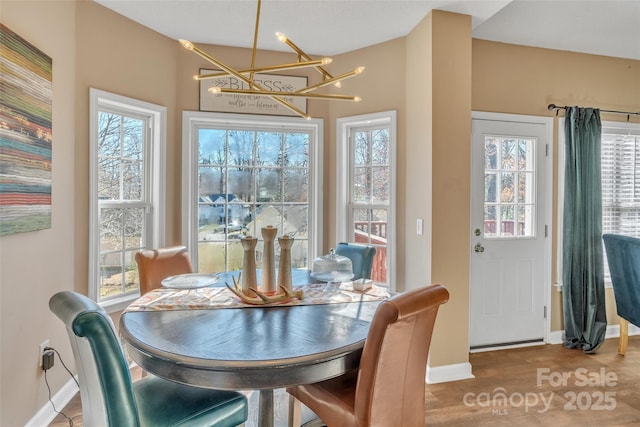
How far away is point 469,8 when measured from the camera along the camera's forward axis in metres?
2.49

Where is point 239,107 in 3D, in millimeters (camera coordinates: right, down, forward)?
(-725, -955, 3137)

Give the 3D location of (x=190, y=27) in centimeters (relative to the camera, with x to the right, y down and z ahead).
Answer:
(-104, -149, 279)

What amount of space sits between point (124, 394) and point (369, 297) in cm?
117

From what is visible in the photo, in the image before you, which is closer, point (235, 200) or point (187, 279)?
point (187, 279)

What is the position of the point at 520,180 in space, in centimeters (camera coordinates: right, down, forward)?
(181, -30, 314)

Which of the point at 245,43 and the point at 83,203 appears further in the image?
the point at 245,43

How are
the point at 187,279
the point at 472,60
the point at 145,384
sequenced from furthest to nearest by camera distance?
the point at 472,60 → the point at 187,279 → the point at 145,384

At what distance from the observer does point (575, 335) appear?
10.2 ft

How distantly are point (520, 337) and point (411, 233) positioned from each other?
147cm

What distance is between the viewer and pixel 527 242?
10.3ft

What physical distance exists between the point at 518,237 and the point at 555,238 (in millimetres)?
384

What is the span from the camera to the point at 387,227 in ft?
10.2

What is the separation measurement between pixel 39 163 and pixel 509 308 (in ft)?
12.0

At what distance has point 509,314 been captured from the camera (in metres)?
3.13

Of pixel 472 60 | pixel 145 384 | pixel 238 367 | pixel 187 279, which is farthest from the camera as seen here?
pixel 472 60

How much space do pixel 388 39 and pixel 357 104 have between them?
582mm

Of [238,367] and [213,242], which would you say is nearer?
[238,367]

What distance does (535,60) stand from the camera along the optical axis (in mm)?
3143

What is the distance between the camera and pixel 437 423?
2.05 m

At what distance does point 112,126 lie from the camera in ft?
8.77

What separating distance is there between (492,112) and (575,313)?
6.38 feet

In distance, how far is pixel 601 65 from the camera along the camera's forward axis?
10.9ft
